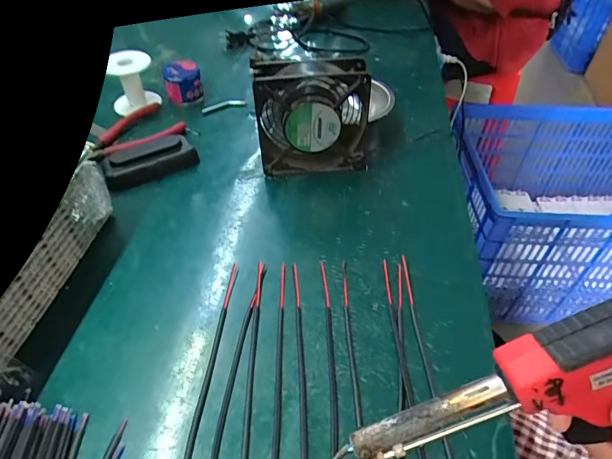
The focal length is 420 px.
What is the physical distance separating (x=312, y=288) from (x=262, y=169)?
0.568 feet

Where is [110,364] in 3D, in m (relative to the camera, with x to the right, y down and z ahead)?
(-0.155, 0.107, 0.329)

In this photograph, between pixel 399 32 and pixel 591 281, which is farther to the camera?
pixel 591 281

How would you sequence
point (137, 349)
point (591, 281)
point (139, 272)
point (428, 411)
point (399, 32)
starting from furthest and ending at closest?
point (591, 281), point (399, 32), point (139, 272), point (137, 349), point (428, 411)

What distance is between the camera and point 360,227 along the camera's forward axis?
0.425 metres

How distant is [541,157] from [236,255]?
1.232 meters

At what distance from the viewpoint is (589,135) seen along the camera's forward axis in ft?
4.026

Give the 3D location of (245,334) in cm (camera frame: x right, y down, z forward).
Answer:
(-5.0, 8.7, 34.4)

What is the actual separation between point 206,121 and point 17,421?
15.77 inches

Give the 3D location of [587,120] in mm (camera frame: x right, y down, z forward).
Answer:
(804, -311, 1189)

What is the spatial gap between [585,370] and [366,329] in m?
0.174

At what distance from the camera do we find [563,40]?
2075 mm

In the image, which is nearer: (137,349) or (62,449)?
(62,449)

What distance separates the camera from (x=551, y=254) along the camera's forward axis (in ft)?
3.108

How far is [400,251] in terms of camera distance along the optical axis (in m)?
0.402

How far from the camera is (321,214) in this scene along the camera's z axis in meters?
0.446

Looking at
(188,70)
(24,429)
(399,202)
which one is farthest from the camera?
(188,70)

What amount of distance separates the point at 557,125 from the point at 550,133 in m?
0.030

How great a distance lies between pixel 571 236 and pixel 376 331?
769 millimetres

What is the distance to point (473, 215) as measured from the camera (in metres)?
0.993

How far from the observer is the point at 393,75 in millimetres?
605

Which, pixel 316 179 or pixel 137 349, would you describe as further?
pixel 316 179

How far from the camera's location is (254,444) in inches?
11.23
